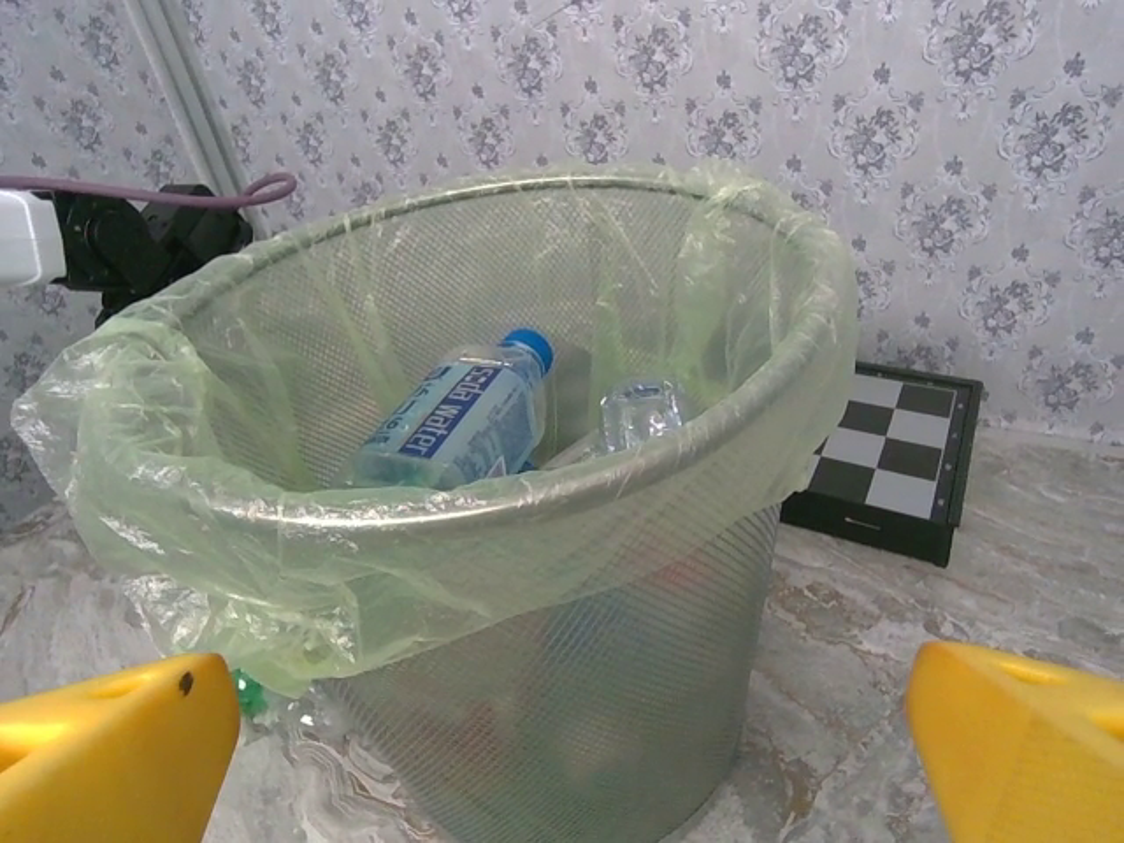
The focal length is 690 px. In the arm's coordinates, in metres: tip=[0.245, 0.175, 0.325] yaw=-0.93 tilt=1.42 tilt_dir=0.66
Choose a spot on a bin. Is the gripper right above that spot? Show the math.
Bin: pixel (533, 636)
Spot straight below the gripper: below the image
Offset right in the image ≈ -0.023 m
Offset up in the image ≈ 0.077 m
Image right, in the arm's axes = (cos(yaw), sin(yaw)) = (cos(-0.93), sin(-0.93)) = (0.598, -0.802)
Image up, in the arm's axes = (-sin(yaw), cos(yaw)) = (0.802, 0.598)
Move = offset right × image right + offset up × image up = -0.023 × (0.598, -0.802) + 0.077 × (0.802, 0.598) = (0.048, 0.064) m
Goal = tip + move = (0.245, 0.175) + (0.048, 0.064) = (0.293, 0.239) m
Distance to move = √(0.048² + 0.064²) = 0.080 m
Lined up (within 0.02 m)? 0.080 ≥ 0.02, so no
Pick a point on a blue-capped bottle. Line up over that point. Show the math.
Blue-capped bottle: pixel (469, 422)
Spot straight below the gripper: below the image
Offset right in the image ≈ -0.056 m
Offset up in the image ≈ 0.200 m
Image right, in the arm's axes = (cos(yaw), sin(yaw)) = (cos(-0.93), sin(-0.93)) = (0.598, -0.802)
Image up, in the arm's axes = (-sin(yaw), cos(yaw)) = (0.802, 0.598)
Move = offset right × image right + offset up × image up = -0.056 × (0.598, -0.802) + 0.200 × (0.802, 0.598) = (0.127, 0.165) m
Goal = tip + move = (0.245, 0.175) + (0.127, 0.165) = (0.372, 0.340) m
Distance to move = √(0.127² + 0.165²) = 0.208 m
Lined up to begin with (within 0.02 m)? 0.208 ≥ 0.02, so no
